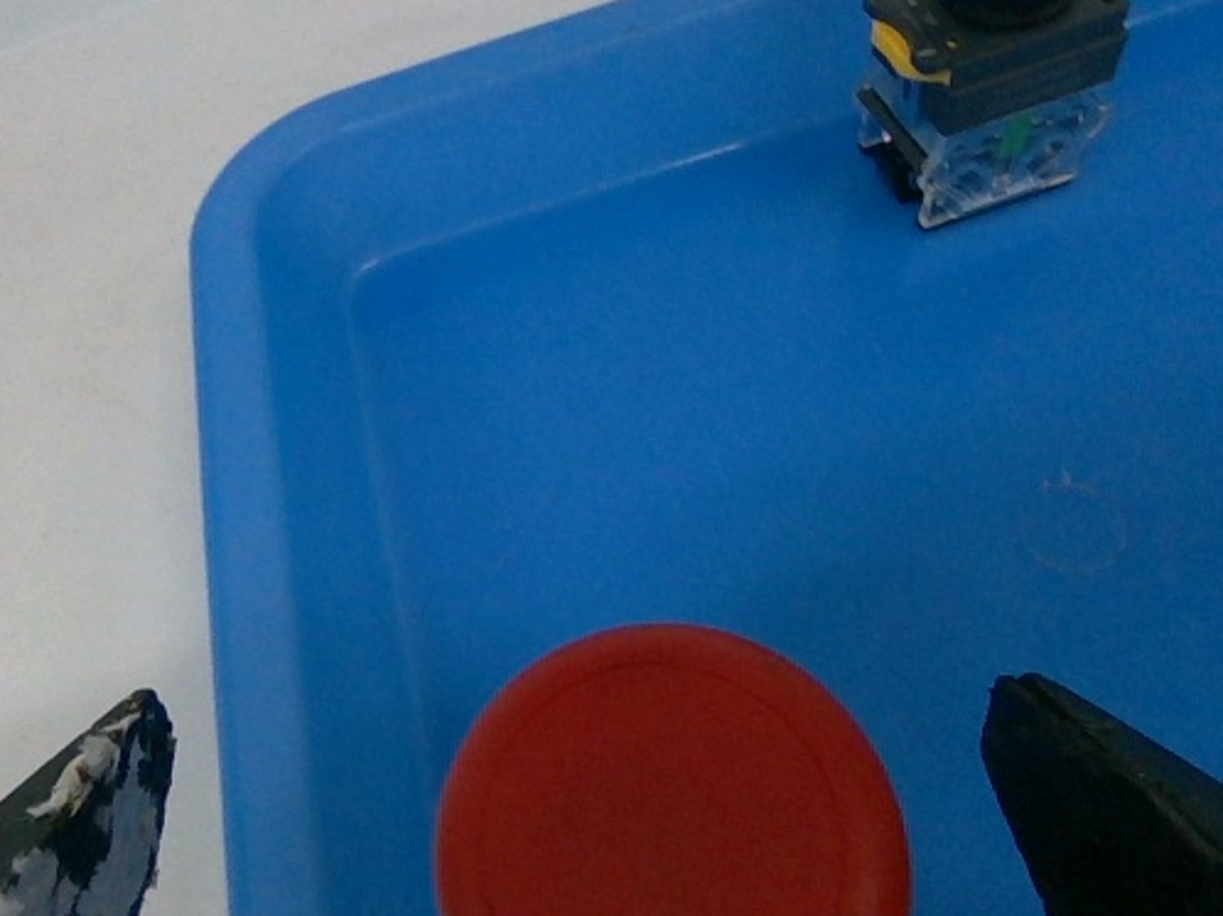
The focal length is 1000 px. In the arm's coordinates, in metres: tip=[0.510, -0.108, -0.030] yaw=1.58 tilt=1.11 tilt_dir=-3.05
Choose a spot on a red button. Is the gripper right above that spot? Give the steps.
Red button: pixel (674, 850)
Going straight down, the gripper lands at: (582, 725)
Offset right in the picture ≈ 0.008 m
Offset up in the picture ≈ -0.016 m
Picture right, in the arm's axes = (cos(yaw), sin(yaw)) = (cos(1.58), sin(1.58)) = (-0.009, 1.000)
Picture up, in the arm's axes = (-sin(yaw), cos(yaw)) = (-1.000, -0.009)
Move = offset right × picture right + offset up × picture up = 0.008 × (-0.009, 1.000) + (-0.016) × (-1.000, -0.009) = (0.016, 0.008) m
Goal = tip + move = (0.510, -0.108) + (0.016, 0.008) = (0.526, -0.100) m
Length of the move = √(0.016² + 0.008²) = 0.018 m
Lined up (within 0.02 m)? 0.018 < 0.02, so yes
